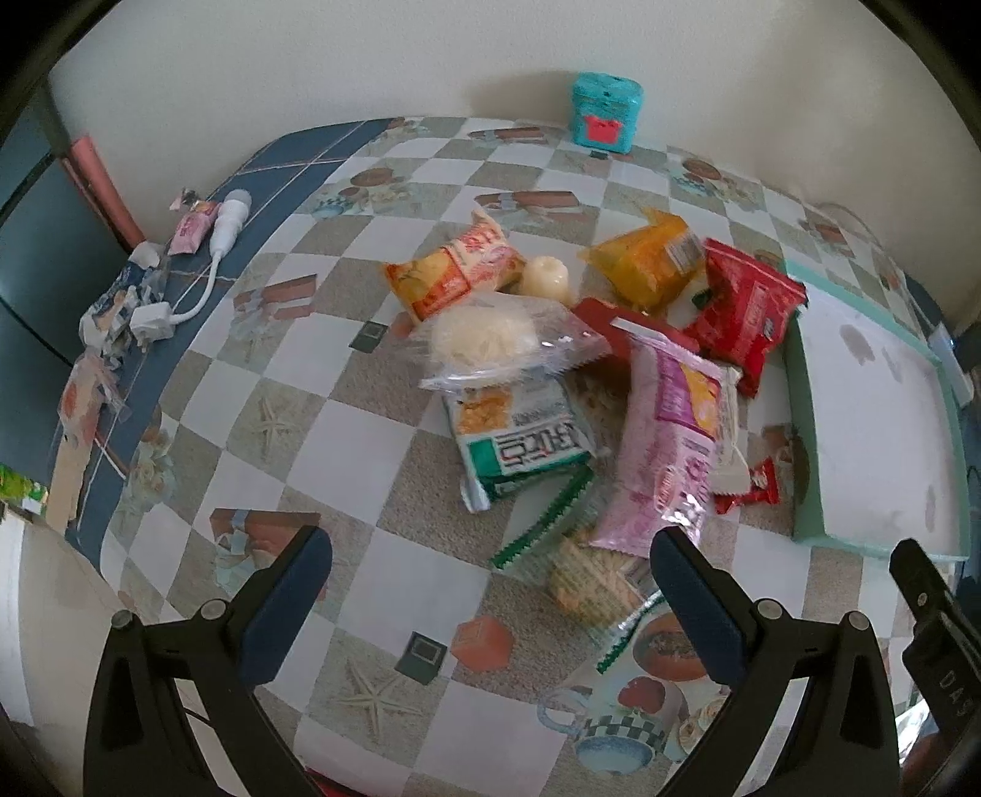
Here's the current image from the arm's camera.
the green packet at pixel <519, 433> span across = 0.07 m
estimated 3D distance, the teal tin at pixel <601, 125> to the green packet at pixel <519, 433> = 0.38 m
